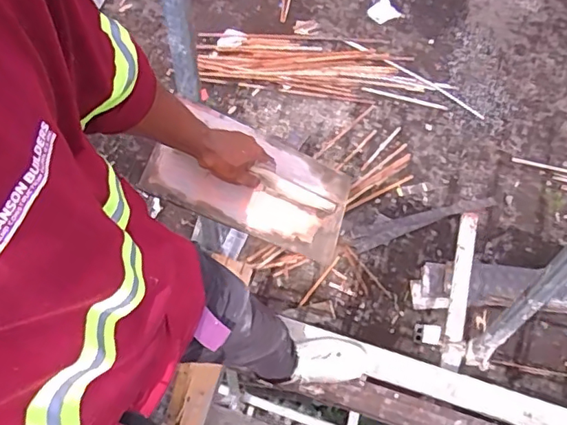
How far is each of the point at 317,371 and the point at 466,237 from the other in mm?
619

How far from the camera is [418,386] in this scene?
137.3cm

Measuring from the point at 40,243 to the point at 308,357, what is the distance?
43.56 inches

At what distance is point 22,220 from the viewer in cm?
27.2

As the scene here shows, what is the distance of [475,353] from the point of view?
1404 millimetres

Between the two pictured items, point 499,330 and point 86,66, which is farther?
point 499,330

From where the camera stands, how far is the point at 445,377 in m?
1.376

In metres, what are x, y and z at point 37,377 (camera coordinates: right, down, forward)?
(-0.165, 0.111, 0.345)

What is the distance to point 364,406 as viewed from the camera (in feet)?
4.449

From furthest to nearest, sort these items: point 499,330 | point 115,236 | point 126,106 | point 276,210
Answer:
point 499,330 → point 276,210 → point 126,106 → point 115,236

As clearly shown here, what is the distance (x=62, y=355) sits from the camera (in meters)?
0.364

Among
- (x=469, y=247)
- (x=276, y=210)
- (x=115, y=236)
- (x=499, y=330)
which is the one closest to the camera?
(x=115, y=236)

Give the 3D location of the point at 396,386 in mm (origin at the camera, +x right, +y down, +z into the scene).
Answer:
(289, 448, 1367)

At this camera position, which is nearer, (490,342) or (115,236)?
(115,236)

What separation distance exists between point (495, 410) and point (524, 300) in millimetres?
346

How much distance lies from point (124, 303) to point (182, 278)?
0.582ft

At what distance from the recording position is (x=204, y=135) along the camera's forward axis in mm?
672

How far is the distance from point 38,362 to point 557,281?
1.003 meters

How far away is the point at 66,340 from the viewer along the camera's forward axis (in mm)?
363

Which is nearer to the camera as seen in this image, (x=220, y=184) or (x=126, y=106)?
(x=126, y=106)

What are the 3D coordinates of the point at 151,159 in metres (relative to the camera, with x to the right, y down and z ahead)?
(-0.200, -0.081, 0.790)

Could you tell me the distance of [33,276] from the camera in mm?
294

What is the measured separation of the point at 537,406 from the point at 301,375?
59.2cm
